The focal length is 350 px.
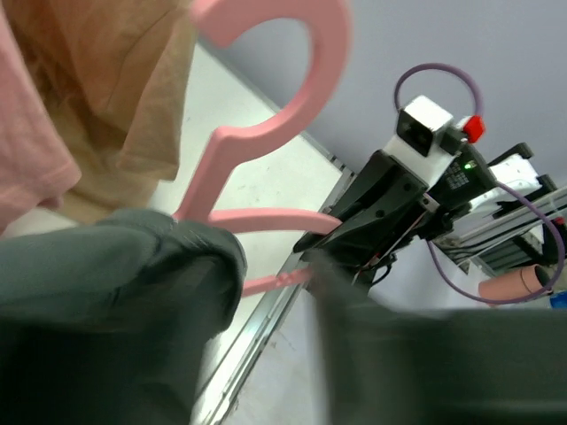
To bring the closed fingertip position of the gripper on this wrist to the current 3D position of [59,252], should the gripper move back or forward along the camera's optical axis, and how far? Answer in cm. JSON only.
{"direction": "back", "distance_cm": 4.8}

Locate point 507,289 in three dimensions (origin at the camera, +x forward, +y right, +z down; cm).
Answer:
(77.5, 51.9, 16.5)

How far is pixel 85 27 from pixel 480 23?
601mm

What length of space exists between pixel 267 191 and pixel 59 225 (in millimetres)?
338

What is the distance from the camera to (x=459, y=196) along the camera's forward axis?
14.37 inches

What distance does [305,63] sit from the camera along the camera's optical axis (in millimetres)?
750

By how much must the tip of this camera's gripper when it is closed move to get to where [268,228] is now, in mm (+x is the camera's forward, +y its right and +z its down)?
(74, 0, -8)

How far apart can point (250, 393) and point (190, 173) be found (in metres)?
0.351

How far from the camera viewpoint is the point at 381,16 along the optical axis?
0.637 meters

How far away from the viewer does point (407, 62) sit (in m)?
0.665

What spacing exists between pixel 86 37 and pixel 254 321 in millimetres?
419

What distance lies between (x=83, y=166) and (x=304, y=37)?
505mm

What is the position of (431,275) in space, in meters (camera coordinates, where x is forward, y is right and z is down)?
(0.778, 0.346, 0.135)

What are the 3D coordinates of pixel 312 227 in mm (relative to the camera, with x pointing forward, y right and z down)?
(273, 28, 10)

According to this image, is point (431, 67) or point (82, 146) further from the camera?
point (431, 67)

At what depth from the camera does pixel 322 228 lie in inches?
11.42

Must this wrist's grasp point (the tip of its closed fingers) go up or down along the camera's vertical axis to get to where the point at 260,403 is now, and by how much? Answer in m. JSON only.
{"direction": "down", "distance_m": 0.235}

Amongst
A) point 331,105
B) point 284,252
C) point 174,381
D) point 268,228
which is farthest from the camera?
point 331,105

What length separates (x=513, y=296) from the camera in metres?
0.762

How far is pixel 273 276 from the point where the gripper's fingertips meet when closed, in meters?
0.172

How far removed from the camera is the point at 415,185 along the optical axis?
0.303 m

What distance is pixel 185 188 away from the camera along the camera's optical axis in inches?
22.30

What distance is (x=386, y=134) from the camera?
2.517ft

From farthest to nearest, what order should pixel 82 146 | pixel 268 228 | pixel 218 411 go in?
pixel 82 146, pixel 218 411, pixel 268 228

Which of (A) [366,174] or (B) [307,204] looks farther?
(B) [307,204]

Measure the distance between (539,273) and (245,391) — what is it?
66.9 cm
